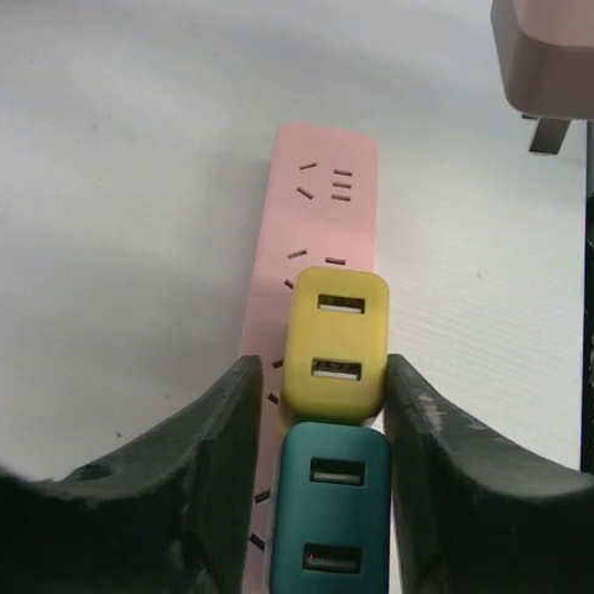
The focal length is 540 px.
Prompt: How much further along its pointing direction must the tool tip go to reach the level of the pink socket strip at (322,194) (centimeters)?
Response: ~8.5 cm

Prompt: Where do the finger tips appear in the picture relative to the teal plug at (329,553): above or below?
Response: above

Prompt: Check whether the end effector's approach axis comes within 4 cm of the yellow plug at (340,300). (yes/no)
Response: yes

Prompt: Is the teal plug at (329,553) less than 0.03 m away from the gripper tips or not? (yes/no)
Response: no

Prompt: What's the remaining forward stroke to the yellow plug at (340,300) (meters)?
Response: ~0.008 m

